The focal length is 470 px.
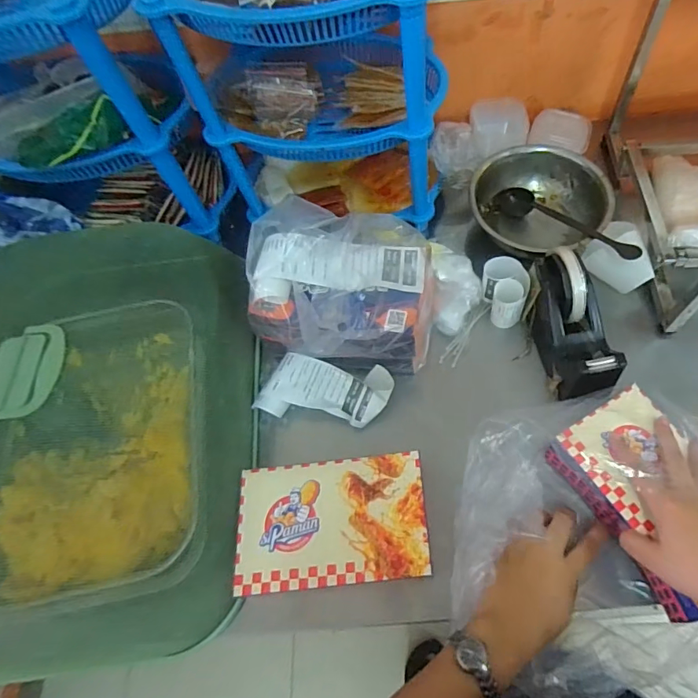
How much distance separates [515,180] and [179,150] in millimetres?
494

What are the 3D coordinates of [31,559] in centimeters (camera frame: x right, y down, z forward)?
(-28.9, 19.3, 49.0)

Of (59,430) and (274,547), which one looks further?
(59,430)

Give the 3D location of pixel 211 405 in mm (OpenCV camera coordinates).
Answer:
(-145, 60, 538)

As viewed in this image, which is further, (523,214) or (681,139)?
(681,139)

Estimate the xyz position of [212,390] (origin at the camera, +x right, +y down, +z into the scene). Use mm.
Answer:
(-146, 44, 546)

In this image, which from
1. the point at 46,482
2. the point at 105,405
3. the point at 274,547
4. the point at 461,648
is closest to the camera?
the point at 461,648

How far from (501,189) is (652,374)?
313 millimetres

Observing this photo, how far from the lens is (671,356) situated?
0.51 meters

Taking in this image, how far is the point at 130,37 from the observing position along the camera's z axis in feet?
2.02

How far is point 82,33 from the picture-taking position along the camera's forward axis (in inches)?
17.39

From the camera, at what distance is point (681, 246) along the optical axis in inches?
19.59

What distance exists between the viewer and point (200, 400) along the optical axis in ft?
1.75

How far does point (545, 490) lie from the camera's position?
0.48m

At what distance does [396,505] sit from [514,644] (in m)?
0.15

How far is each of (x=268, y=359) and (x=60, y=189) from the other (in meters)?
0.44

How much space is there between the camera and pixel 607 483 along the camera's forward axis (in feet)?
1.33

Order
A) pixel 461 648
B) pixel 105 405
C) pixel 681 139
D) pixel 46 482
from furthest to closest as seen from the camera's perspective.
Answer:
pixel 681 139, pixel 105 405, pixel 46 482, pixel 461 648

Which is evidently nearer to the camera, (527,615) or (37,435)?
(527,615)

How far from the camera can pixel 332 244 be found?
1.610ft

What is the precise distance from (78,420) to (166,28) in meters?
0.42

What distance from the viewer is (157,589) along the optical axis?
18.17 inches

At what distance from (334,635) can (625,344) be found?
98.3 centimetres
